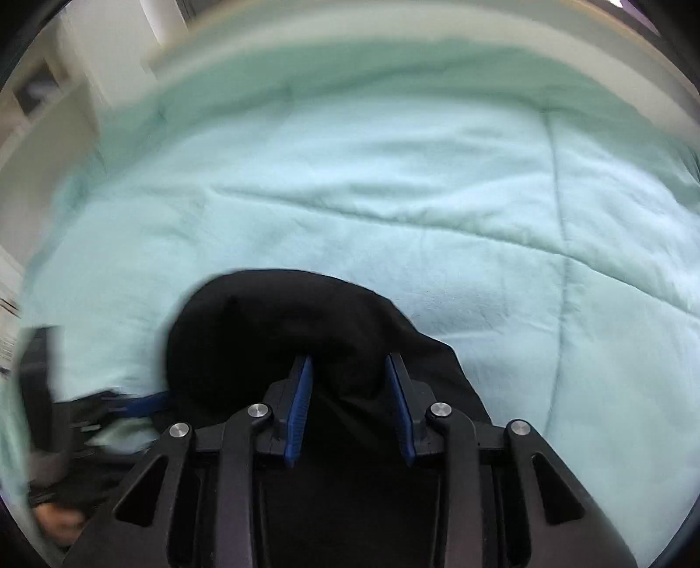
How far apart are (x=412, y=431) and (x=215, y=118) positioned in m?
0.54

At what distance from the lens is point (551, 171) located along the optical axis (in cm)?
20.8

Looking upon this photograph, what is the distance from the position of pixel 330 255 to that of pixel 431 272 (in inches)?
3.20

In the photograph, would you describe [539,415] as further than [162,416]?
No

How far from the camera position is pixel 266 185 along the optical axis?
26.9cm

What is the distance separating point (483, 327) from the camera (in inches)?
6.75

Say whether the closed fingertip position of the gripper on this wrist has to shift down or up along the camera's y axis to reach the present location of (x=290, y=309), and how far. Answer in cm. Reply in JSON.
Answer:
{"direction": "up", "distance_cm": 2.8}

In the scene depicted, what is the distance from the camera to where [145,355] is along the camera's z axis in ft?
0.70

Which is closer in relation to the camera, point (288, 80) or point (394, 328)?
point (394, 328)

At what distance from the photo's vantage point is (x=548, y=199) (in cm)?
19.8

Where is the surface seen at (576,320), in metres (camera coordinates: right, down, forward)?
(0.178, 0.023, 0.155)

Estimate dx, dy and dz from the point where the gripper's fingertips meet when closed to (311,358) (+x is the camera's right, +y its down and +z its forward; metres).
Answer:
(-0.019, -0.005, -0.007)

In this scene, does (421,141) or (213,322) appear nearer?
(213,322)

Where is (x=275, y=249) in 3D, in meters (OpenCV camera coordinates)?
(-0.065, -0.037, 0.230)

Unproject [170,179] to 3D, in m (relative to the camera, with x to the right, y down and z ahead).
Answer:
(-0.283, -0.178, 0.332)

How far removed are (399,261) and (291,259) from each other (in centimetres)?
8.9

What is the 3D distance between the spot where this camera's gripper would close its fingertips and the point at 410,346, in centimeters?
3.2

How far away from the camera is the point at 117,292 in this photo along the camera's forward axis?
26.0 centimetres

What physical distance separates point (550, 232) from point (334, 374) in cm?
21.6

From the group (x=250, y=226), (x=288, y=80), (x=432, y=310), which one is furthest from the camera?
(x=288, y=80)

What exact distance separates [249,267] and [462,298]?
179mm

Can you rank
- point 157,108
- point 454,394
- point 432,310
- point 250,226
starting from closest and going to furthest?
point 454,394 → point 432,310 → point 250,226 → point 157,108

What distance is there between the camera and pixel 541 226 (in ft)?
0.62

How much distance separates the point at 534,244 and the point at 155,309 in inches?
14.67

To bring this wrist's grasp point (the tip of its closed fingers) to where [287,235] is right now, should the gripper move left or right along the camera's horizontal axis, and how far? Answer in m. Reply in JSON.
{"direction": "left", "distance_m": 0.056}

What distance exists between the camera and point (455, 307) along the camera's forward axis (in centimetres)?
18.1

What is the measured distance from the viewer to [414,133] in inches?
10.13
